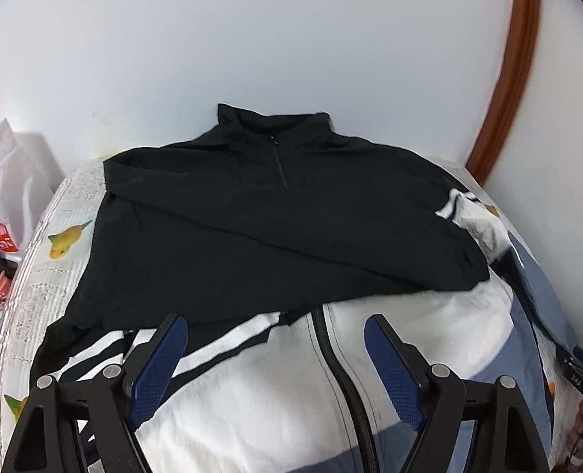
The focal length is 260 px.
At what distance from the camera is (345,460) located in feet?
0.42

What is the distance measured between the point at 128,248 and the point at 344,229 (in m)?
0.26

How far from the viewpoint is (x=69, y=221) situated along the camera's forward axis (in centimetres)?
27.2

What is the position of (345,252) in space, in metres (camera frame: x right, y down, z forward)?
(0.061, 0.018, 0.294)

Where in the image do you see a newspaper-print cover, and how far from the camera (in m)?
(62, 224), 0.267 m

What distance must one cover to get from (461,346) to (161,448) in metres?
0.30

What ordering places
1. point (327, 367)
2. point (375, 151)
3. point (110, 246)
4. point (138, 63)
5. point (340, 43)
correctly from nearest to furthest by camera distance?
1. point (327, 367)
2. point (110, 246)
3. point (138, 63)
4. point (340, 43)
5. point (375, 151)

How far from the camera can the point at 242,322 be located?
0.719ft

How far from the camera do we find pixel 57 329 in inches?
6.08

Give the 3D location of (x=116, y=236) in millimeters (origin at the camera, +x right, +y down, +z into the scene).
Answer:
(-195, -1, 247)

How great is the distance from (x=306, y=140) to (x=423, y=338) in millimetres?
351

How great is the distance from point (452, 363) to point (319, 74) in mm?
458

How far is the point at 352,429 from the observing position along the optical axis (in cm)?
14.4

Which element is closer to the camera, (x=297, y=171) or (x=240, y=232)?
(x=240, y=232)

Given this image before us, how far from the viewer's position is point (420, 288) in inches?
10.66

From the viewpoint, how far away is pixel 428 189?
1.334 ft

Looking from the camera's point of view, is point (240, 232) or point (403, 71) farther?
point (403, 71)

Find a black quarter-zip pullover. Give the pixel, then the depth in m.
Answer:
(263, 224), 0.309 m

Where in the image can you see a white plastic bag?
(2, 173)

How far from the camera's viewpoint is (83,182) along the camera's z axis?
32.9 centimetres
